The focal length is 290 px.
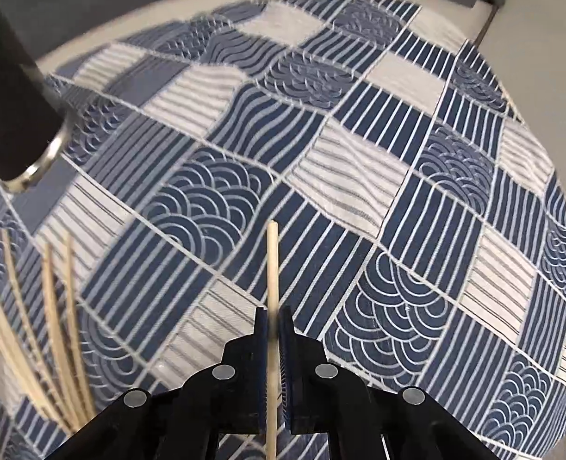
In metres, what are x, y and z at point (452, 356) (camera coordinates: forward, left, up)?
(0.152, -0.115, -0.082)

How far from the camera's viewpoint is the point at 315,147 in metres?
0.200

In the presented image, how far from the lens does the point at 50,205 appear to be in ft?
0.596

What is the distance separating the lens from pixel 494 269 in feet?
0.570

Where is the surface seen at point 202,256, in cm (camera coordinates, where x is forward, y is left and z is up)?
(17.1, 5.0, -1.6)

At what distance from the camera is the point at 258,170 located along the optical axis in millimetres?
192

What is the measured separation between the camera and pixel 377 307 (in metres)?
0.163

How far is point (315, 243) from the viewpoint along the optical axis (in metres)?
0.176

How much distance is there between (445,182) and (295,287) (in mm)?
144

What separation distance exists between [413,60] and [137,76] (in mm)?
292

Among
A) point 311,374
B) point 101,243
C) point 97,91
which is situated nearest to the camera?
point 311,374

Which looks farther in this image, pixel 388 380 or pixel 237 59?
pixel 237 59

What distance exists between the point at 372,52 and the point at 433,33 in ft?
0.397

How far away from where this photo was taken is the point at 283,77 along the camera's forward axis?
0.226 m

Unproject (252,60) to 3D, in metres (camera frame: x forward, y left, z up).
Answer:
(0.234, 0.026, 0.160)

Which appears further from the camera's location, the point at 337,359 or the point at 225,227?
the point at 225,227

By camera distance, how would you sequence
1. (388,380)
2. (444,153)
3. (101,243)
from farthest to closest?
(444,153), (101,243), (388,380)

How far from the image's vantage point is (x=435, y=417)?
0.167 ft

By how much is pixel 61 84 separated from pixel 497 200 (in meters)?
0.483

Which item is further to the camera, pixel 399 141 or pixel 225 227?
pixel 399 141

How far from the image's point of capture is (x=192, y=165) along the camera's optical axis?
0.194m

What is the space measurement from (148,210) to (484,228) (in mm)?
253
